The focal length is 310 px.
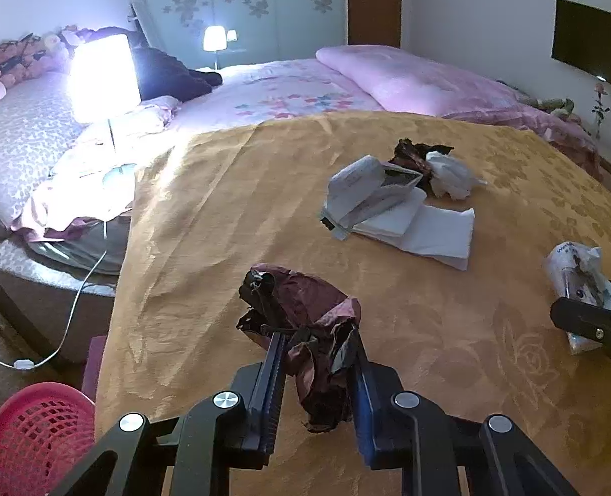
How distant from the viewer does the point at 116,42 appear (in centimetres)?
46.0

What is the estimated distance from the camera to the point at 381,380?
82 mm

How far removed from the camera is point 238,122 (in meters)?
0.858

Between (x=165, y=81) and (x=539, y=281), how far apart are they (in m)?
1.477

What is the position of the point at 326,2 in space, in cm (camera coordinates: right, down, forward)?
(21.1, -276.3, 265.2)

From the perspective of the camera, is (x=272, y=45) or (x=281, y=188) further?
(x=272, y=45)

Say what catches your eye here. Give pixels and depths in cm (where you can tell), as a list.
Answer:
- red basket [33, 456]
- crumpled dark red wrapper [309, 320]: 12.0 cm
- dark scrap [411, 155]: 24.7 cm

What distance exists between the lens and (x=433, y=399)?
0.123m

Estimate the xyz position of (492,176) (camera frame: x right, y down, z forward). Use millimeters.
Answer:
(204, -81, 288)

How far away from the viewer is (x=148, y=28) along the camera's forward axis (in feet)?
7.589

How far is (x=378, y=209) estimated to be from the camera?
208 millimetres

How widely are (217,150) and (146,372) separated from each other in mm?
261

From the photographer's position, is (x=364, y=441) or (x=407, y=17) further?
(x=407, y=17)

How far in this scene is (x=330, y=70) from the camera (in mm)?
1516

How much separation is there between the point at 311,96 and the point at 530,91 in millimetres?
2073

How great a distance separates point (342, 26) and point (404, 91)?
2.988 meters

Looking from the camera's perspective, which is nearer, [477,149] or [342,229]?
[342,229]

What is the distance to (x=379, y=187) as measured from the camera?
20.5 centimetres
